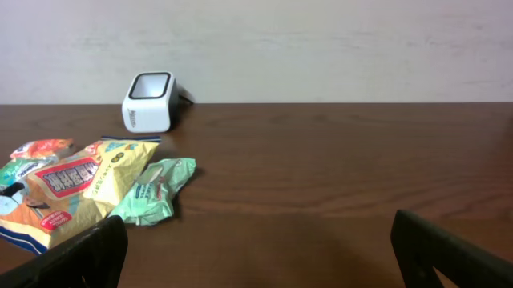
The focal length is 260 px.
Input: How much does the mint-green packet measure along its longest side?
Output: Around 10.8 centimeters.
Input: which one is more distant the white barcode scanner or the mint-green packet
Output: The white barcode scanner.
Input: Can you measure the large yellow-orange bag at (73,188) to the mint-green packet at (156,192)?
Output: Around 11.5 centimeters.
